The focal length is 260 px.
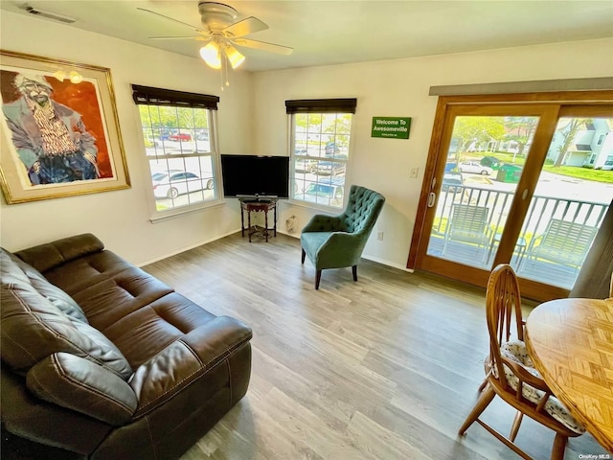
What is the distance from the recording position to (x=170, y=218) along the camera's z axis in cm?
326

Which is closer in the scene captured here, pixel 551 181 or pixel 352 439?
pixel 352 439

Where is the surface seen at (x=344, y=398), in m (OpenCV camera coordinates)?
(0.24, 1.07, 1.64)

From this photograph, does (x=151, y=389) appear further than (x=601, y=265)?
No

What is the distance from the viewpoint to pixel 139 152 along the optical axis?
2.80m

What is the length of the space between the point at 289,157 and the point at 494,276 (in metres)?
3.04

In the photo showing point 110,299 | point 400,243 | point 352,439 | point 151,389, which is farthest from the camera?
point 400,243

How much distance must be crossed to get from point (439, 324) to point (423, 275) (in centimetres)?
87

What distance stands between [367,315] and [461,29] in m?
2.37

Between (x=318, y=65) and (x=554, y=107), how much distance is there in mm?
2367

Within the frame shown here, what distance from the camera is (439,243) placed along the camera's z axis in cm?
303

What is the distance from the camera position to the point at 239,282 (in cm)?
282

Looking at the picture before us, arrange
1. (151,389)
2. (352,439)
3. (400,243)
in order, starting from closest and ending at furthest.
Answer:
(151,389)
(352,439)
(400,243)

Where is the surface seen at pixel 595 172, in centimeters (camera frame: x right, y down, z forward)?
(245, -48, 220)

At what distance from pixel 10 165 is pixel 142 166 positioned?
0.99 metres

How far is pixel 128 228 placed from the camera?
289cm

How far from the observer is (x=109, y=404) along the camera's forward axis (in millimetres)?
908

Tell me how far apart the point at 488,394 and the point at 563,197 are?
2.15 metres

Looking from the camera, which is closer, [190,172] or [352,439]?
[352,439]

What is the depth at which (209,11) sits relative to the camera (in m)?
1.59

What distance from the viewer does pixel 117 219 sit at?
2.78 metres

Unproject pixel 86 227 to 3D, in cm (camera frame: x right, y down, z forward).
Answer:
(-219, -2, 257)

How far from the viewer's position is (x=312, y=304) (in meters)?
2.52
